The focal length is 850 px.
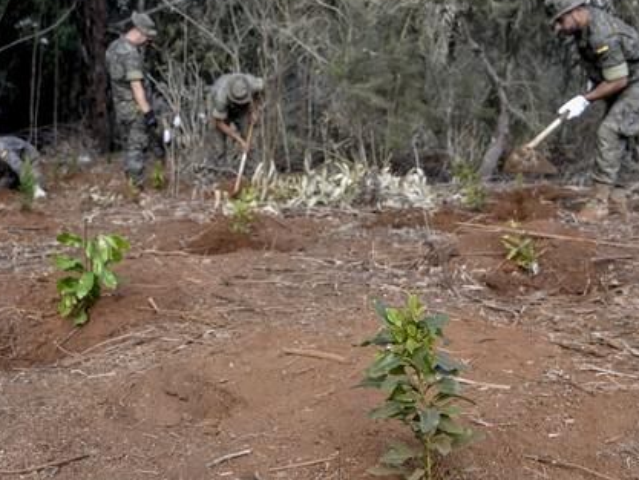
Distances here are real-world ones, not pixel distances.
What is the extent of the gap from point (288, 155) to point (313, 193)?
127 centimetres

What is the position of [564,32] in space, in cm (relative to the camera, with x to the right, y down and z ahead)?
(176, -149, 616)

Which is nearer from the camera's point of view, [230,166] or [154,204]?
[154,204]

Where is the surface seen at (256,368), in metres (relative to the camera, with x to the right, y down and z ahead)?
(-0.22, 0.45, 2.92)

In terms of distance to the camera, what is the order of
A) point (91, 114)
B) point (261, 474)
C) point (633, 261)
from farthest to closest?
point (91, 114)
point (633, 261)
point (261, 474)

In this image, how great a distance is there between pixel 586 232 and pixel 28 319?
3.28m

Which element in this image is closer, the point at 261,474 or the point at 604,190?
the point at 261,474

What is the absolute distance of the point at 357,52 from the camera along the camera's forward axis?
7.96m

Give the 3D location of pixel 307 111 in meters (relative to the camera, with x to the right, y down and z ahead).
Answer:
(-0.12, -1.26, 8.26)

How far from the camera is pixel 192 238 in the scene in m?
5.32

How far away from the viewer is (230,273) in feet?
13.8

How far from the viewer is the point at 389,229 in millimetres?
5751

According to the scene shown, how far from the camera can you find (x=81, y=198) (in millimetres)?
7549

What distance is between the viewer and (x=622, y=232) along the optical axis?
207 inches

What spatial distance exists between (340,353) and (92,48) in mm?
9232

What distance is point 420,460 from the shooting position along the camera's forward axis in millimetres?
2201

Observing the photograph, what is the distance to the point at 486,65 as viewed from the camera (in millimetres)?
8111

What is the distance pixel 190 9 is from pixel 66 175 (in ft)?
8.97

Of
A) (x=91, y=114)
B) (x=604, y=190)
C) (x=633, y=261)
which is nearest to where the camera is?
(x=633, y=261)

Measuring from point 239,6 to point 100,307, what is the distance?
629 cm

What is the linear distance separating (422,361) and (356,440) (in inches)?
18.3

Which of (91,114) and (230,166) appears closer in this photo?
(230,166)

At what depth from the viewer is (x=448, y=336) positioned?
3.16 metres
